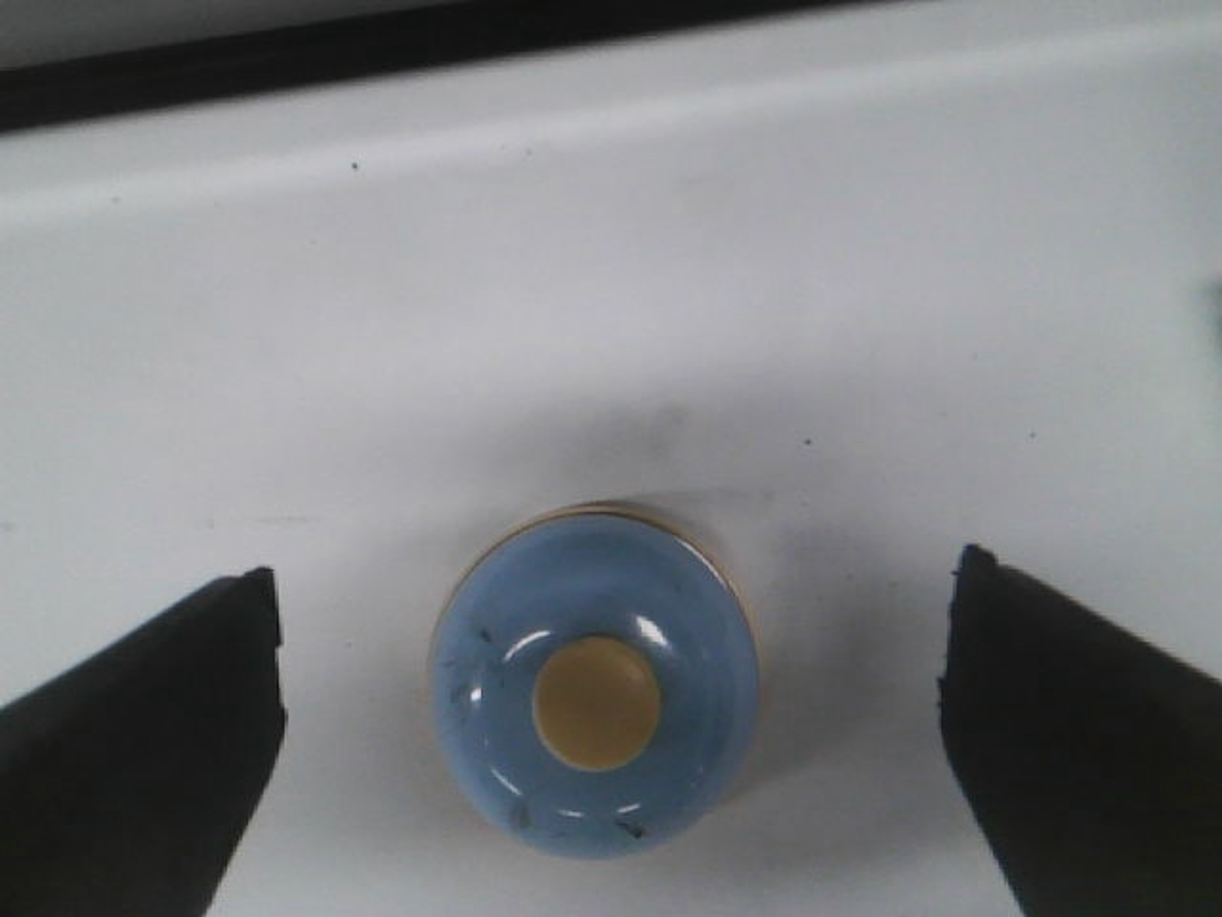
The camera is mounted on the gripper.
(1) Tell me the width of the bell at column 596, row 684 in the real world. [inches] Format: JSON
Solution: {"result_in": 2.3}
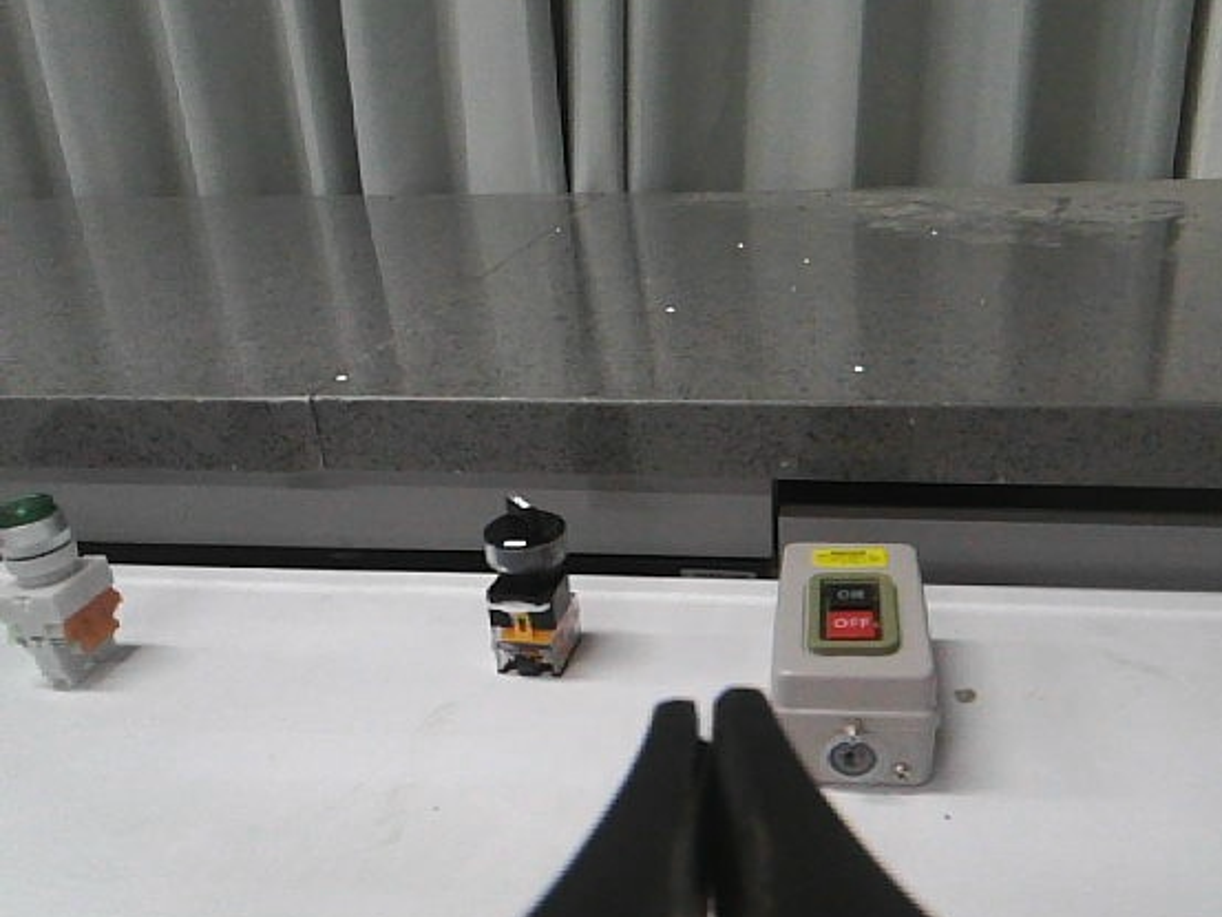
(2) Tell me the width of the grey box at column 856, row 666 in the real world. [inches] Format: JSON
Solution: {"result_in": 2.2}
